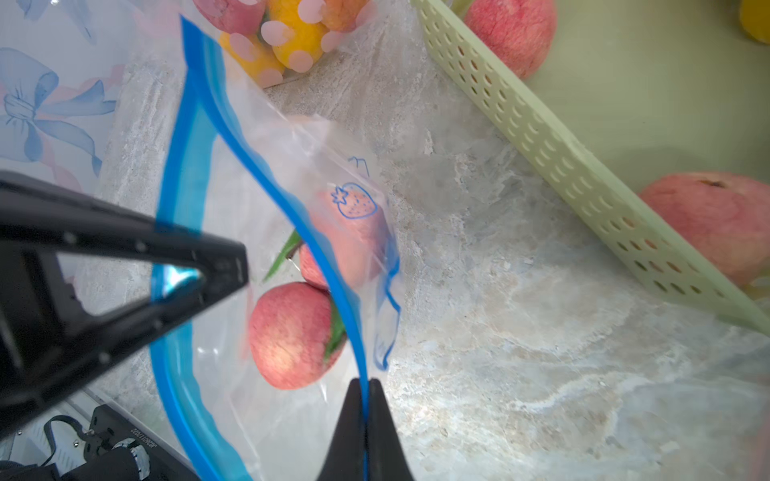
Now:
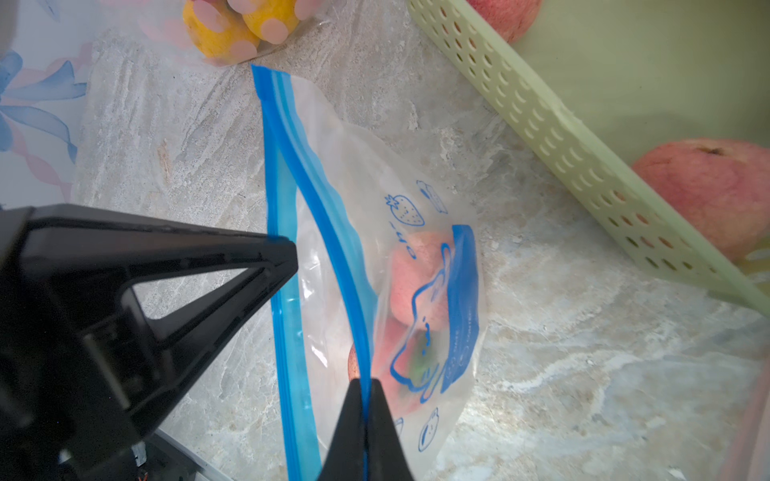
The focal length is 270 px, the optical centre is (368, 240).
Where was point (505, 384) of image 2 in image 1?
[518, 403]
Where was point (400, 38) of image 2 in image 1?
[417, 70]
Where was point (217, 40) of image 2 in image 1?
[247, 68]
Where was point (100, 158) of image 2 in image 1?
[124, 171]
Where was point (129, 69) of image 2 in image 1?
[158, 90]
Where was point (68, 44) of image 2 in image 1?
[101, 65]
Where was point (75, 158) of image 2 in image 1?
[99, 170]
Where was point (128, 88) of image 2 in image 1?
[155, 107]
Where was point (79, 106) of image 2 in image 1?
[107, 121]
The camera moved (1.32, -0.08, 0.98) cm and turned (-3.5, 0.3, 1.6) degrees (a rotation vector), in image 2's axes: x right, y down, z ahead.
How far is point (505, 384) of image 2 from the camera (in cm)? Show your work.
Same point in image 1: (518, 403)
Lens distortion: small, but non-square pixels can throw off triangulation
Depth by eye ≈ 21.0 cm
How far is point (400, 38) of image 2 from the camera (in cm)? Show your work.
Same point in image 1: (417, 70)
Lens distortion: small, but non-square pixels can throw off triangulation
Depth by eye ≈ 24.8 cm
